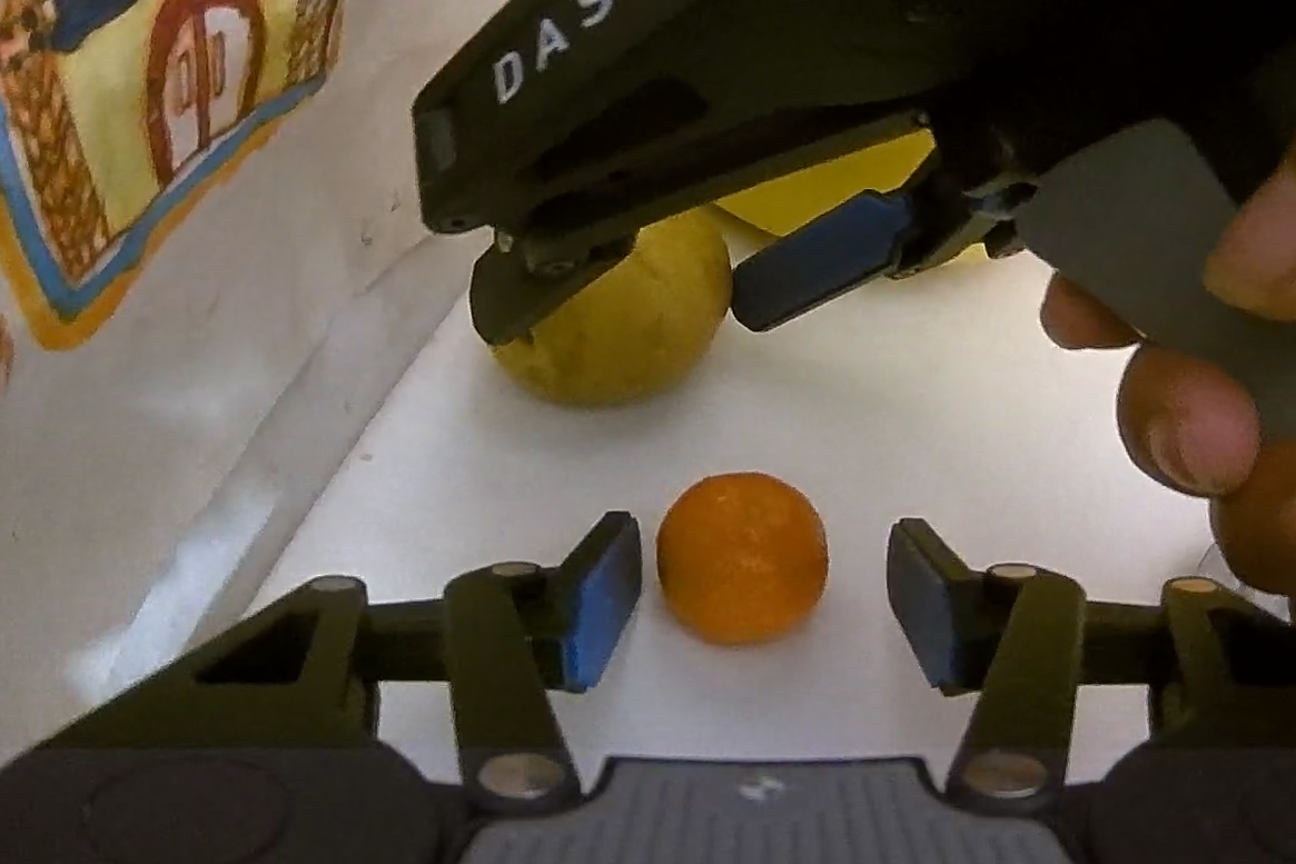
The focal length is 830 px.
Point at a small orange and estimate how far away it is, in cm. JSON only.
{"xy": [743, 558], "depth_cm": 14.1}
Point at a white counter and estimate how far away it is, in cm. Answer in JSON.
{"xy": [958, 411], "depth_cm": 22.0}
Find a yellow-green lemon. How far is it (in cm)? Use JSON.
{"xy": [624, 306], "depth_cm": 17.0}
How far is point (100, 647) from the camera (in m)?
0.081
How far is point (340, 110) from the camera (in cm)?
13.1
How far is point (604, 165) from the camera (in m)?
0.094
